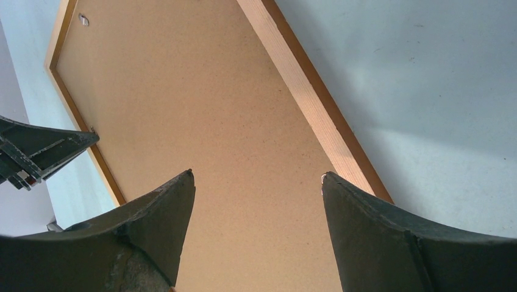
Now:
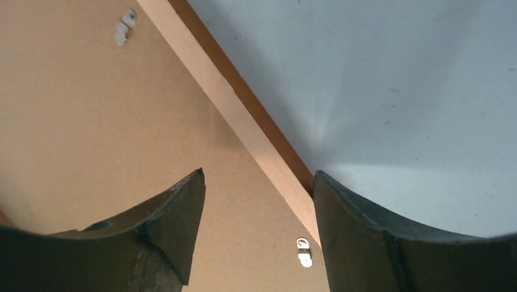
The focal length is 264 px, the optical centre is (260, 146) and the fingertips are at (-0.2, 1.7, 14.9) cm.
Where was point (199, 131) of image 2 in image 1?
[247, 69]
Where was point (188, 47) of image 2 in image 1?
out of view
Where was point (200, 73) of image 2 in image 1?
[252, 14]
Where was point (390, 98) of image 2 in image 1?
[415, 34]
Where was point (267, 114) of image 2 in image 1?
[304, 54]
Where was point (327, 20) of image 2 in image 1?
out of view
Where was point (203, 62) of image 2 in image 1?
[256, 4]
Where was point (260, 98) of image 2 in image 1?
[300, 40]
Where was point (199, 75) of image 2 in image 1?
[252, 16]
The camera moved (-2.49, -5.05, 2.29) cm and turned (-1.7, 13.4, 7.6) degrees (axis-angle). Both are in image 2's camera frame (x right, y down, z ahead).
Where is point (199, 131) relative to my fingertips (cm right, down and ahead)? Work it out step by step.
In image 1: (247, 69)
Lens distortion: small
Without the rotation = (247, 69) rotated by (1.7, -13.4, -7.6) degrees = (172, 64)
Parallax in y = 64 - 131 = -67 px
Pixels from centre = 64 - 146 = -82 px
Depth = (focal length * move down - pixels from centre * move ahead) / parallax = (264 * (-5.05) - (-82) * 2.29) / (-67) = (-1333.2 - (-187.78)) / (-67) = -1145.42 / (-67) = 17.1 cm
Right of the camera = (x - centre x) * depth / focal length = (199 - 260) * 17.1 / 264 = -4.0 cm
Down from the camera = (y - centre y) * depth / focal length = (131 - 146) * 17.1 / 264 = -1.0 cm
From the fingertips = (right, down, depth) - fingertips = (-4.0, -1.0, 17.1) - (-0.2, 1.7, 14.9) = (-3.8, -2.7, 2.2) cm
If I closed now, would that point be between the fingertips? no
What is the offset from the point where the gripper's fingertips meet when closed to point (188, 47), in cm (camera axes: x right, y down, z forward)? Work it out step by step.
In image 1: out of view, so can't triangulate
Depth: about 14.3 cm
Right of the camera = (x - centre x) * depth / focal length = (188 - 260) * 14.3 / 264 = -3.9 cm
Down from the camera = (y - centre y) * depth / focal length = (47 - 146) * 14.3 / 264 = -5.4 cm
From the fingertips = (right, down, depth) - fingertips = (-3.9, -5.4, 14.3) - (-0.2, 1.7, 14.9) = (-3.7, -7.1, -0.6) cm
If I closed now, would that point be between the fingertips? no
